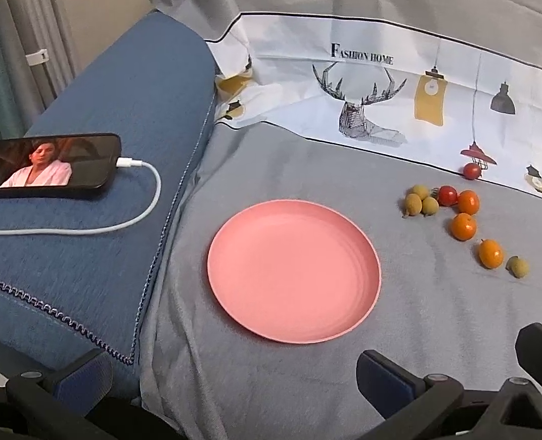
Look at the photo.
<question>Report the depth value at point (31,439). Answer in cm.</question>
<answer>5.2 centimetres</answer>
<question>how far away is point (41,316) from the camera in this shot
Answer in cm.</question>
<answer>22.9 centimetres</answer>
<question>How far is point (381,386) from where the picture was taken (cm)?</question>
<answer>11.4 centimetres</answer>
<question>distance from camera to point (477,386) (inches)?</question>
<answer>13.7 inches</answer>
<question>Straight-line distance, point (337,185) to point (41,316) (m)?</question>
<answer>0.432 metres</answer>
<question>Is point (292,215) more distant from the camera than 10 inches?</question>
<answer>Yes</answer>
